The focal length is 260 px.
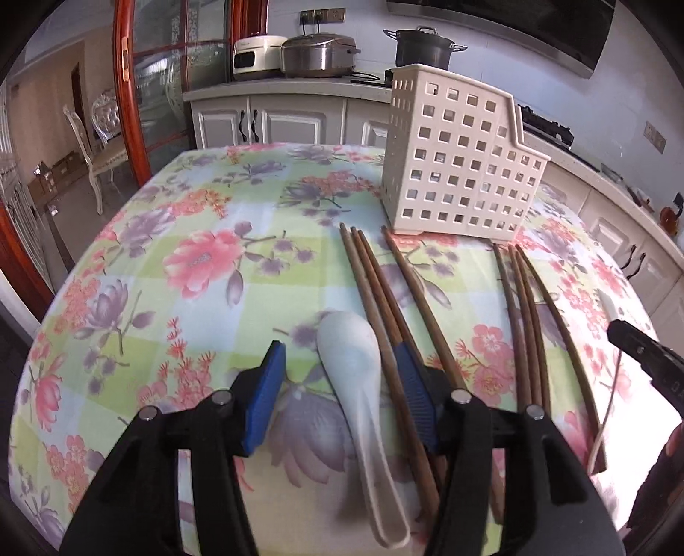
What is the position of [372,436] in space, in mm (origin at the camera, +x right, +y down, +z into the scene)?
(16, 79, 118)

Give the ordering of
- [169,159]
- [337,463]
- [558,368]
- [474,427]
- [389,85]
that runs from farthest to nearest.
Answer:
[169,159]
[389,85]
[558,368]
[337,463]
[474,427]

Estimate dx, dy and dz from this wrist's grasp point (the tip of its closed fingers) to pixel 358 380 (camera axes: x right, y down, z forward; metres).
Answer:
(0.010, 0.018, 0.004)

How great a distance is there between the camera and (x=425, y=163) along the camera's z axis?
0.18 m

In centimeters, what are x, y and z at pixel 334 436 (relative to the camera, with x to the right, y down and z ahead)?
(-0.3, 8.1, 12.2)

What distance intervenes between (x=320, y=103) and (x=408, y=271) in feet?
2.33

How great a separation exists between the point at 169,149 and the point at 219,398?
1.46 m

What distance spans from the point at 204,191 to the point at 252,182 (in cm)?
6.3

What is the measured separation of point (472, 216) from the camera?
0.714ft

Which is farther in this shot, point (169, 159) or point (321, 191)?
point (169, 159)

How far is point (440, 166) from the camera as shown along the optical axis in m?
0.18

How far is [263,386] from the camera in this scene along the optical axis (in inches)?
3.50

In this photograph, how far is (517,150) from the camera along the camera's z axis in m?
0.17

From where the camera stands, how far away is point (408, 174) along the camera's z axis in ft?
0.63

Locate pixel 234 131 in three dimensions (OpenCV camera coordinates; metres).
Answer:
(-0.422, -0.595, 0.860)

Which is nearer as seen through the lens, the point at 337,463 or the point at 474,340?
the point at 337,463

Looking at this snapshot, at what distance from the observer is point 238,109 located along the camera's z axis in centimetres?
77.9

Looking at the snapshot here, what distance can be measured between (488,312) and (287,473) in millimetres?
180

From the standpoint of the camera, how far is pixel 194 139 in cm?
111.3

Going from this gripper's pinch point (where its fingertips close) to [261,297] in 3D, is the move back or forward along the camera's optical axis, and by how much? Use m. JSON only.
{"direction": "forward", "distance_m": 0.051}

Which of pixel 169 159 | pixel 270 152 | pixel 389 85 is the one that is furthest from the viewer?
pixel 169 159

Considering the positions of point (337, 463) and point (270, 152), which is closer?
point (337, 463)

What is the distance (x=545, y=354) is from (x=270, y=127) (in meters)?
0.97

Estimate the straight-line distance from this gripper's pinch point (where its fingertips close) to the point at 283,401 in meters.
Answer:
0.04

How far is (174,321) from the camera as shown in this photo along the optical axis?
16.0 centimetres

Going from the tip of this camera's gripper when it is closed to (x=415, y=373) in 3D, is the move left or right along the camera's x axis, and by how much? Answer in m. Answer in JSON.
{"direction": "right", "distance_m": 0.029}

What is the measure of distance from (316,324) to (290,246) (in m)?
0.08
